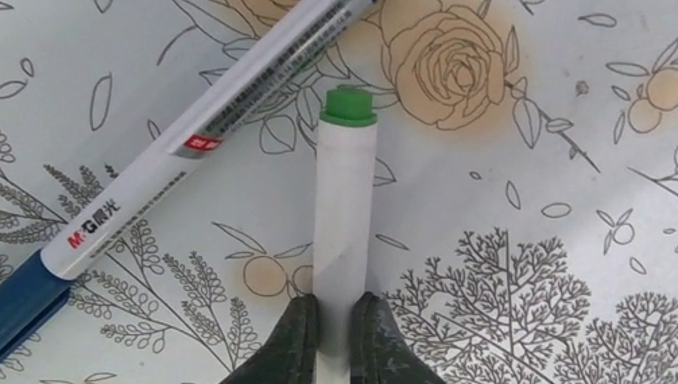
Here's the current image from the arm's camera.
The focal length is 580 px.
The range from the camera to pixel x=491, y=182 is 142 mm.
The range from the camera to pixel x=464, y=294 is 150 mm.
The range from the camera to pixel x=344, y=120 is 124 mm.
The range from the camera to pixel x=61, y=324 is 149 mm.
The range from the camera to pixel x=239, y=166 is 138 mm.
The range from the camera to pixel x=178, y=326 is 150 mm.
